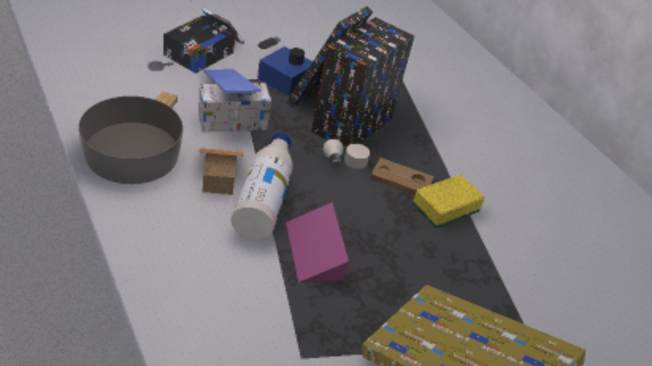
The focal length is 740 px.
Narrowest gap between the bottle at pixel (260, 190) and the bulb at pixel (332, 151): 5.4 centimetres
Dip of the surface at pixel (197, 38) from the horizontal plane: 0°
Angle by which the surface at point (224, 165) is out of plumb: 90°
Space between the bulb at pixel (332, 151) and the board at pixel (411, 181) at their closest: 4.7 centimetres
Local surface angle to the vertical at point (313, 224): 58°
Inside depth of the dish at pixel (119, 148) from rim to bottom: 4.6 centimetres
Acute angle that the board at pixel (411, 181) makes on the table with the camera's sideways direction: 21°
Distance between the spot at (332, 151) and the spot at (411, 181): 12.7 centimetres
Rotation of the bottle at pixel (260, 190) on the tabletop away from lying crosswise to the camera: 80°
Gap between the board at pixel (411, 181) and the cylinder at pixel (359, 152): 1.5 centimetres
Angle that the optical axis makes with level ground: 41°
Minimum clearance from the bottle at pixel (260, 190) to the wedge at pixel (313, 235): 2.0 centimetres
